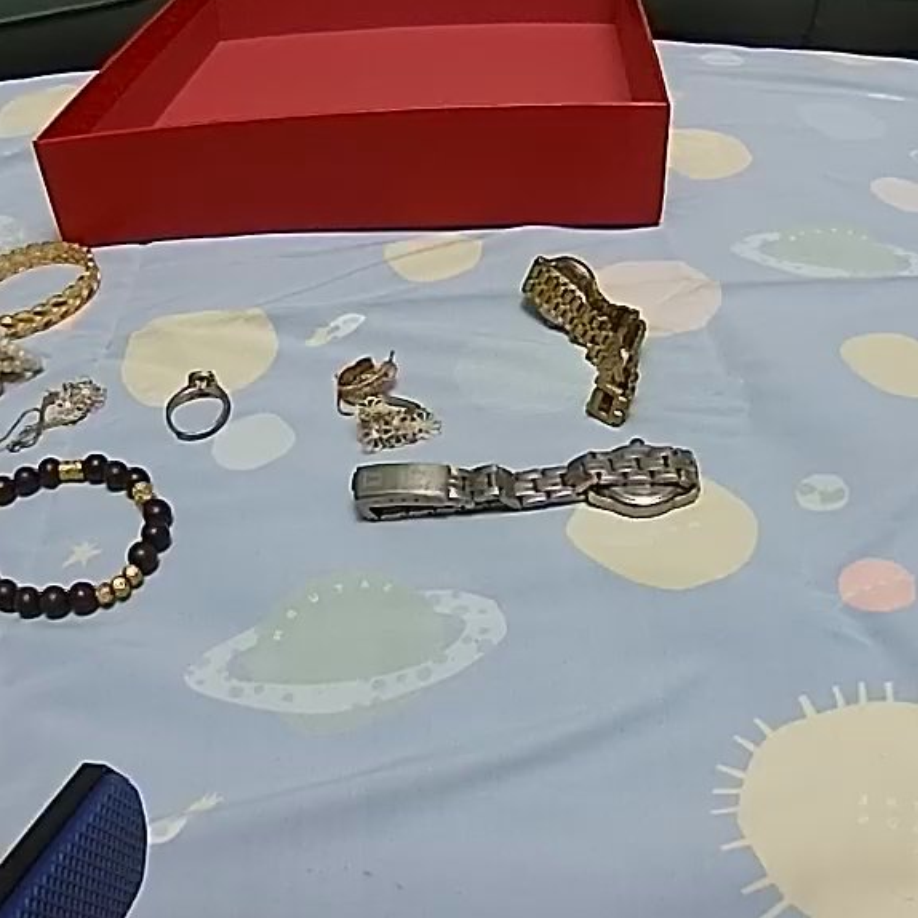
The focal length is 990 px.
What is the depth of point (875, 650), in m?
0.22
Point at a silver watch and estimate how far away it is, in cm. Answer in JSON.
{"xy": [637, 478], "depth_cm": 25.7}
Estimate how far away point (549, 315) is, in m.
0.31
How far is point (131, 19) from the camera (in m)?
0.95
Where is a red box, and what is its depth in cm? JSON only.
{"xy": [477, 80], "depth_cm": 46.2}
